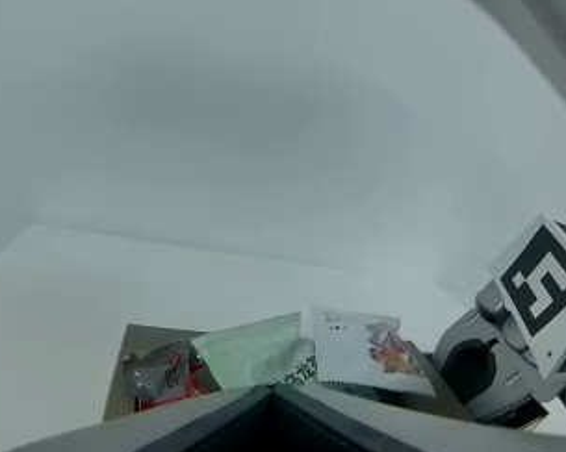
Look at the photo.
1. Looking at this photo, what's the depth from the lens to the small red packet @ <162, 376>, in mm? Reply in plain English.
The camera is 122 mm from the small red packet @ <162, 376>.
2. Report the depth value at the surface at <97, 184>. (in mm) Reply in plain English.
It's 357 mm away.
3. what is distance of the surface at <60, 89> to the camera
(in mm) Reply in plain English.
Looks like 297 mm.
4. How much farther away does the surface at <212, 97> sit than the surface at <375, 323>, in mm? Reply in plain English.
139 mm farther.
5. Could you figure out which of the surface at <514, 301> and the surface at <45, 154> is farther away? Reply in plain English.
The surface at <45, 154> is deeper.
